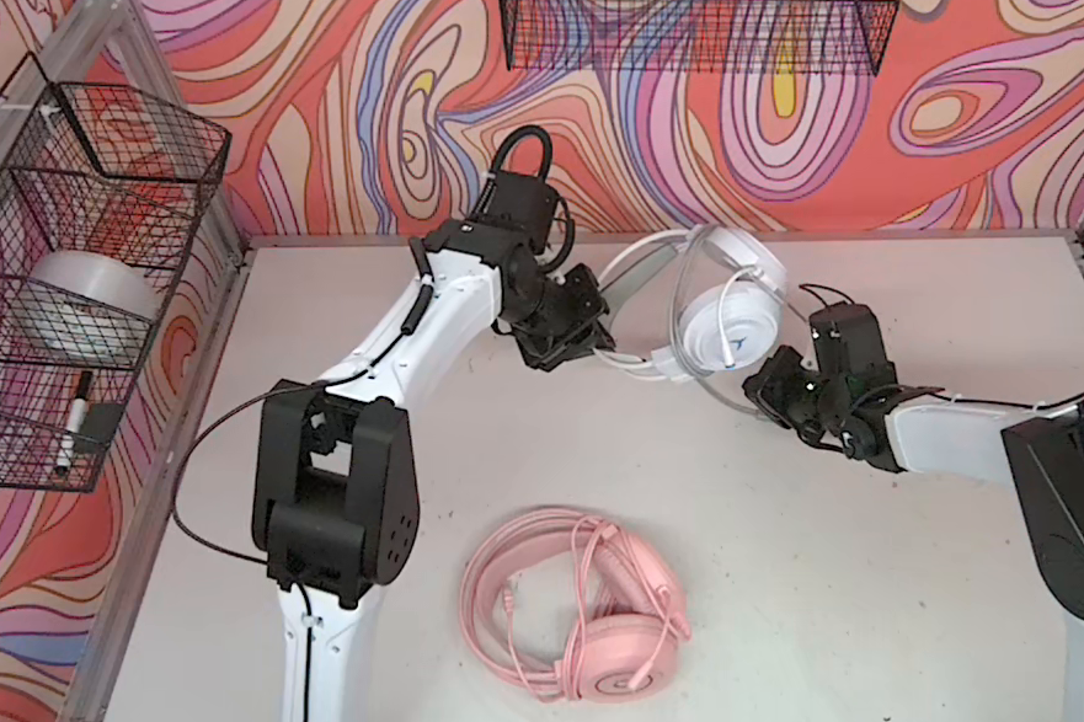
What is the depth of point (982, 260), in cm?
128.9
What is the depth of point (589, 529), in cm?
89.4
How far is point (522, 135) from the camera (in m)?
0.846
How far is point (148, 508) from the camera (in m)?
1.021
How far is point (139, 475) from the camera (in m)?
1.032
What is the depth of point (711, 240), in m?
0.891
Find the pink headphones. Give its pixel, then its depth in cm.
(631, 636), 79.4 cm
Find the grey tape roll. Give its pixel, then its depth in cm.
(115, 285), 75.1 cm
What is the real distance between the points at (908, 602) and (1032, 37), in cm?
67.1
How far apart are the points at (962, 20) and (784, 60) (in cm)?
20.8
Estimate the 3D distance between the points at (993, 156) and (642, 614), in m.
0.776
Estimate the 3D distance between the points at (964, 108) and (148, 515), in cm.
109.4
